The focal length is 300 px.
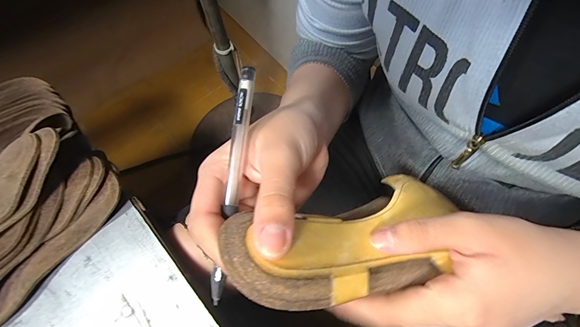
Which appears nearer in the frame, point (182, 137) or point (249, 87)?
point (249, 87)

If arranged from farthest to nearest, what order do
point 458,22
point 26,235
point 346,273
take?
point 26,235
point 458,22
point 346,273

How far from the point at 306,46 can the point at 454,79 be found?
0.573 feet

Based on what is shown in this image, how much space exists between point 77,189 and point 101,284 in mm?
111

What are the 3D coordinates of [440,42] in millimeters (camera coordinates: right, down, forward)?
(98, -79, 195)

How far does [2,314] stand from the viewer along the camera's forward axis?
12.63 inches

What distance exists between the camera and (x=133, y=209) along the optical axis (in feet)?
1.255

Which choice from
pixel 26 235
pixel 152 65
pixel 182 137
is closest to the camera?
pixel 26 235

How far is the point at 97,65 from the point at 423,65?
3.974ft

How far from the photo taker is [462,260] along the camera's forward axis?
0.173 metres

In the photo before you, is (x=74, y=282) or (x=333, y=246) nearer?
(x=333, y=246)

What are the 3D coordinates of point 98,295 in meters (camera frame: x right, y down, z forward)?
(-0.217, 0.149, 0.339)

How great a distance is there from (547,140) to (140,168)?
951 millimetres

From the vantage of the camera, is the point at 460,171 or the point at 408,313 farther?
the point at 460,171

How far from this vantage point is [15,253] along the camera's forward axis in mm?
320

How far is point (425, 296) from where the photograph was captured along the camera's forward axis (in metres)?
0.164

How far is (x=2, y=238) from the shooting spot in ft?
1.003

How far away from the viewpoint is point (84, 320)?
33.0cm

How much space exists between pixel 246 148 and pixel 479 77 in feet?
0.482

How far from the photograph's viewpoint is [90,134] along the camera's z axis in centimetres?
95.4

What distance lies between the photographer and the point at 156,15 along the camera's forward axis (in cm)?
116.2

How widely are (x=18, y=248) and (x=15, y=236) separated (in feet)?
0.052

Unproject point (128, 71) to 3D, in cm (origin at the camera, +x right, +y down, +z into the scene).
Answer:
(-66.5, -38.1, 123.5)
